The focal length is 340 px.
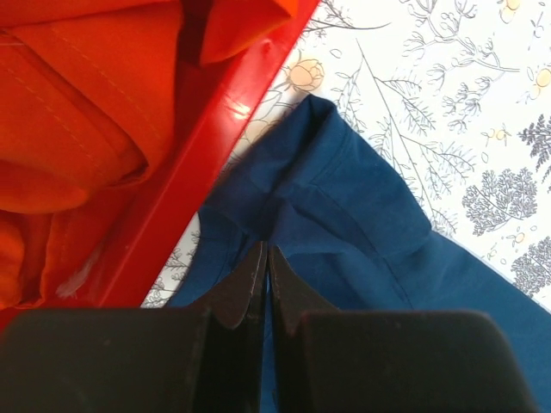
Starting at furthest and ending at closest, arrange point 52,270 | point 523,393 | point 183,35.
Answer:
point 52,270
point 183,35
point 523,393

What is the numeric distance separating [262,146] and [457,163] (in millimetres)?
139

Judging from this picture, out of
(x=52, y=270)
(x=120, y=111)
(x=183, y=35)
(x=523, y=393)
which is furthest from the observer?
(x=52, y=270)

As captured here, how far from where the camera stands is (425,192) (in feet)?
0.747

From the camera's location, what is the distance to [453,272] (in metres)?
0.243

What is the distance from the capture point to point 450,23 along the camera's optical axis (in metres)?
0.190

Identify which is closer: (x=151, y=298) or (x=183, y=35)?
(x=183, y=35)

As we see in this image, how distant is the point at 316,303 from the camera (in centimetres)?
8.2

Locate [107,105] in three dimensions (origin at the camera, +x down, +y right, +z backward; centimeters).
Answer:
(-2.7, -4.2, -8.7)

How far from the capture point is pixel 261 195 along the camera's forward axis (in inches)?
7.16

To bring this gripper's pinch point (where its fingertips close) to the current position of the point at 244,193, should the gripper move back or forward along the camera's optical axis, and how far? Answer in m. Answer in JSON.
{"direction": "forward", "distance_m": 0.030}

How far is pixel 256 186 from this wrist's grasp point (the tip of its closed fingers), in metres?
0.043

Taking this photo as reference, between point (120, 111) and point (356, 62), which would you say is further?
point (356, 62)

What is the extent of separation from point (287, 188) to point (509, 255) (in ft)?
0.701

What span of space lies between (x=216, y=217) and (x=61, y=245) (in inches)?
3.07

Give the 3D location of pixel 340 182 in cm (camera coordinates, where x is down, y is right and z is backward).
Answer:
(-1.5, 4.0, -18.8)

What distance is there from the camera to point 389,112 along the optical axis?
20.0 centimetres

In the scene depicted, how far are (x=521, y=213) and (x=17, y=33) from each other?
0.316m

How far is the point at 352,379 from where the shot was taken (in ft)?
0.095

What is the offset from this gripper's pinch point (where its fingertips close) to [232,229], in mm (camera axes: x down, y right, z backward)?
(-7, -20, -45)

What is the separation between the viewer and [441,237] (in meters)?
0.227

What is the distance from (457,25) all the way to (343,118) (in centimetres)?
8.4

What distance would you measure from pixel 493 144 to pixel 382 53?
109 millimetres

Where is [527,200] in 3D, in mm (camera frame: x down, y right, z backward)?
(-7, 198, -256)

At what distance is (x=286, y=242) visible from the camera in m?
0.181

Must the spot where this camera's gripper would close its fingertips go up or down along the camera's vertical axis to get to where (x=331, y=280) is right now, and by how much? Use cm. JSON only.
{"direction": "down", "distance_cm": 2.7}

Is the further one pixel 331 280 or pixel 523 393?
pixel 331 280
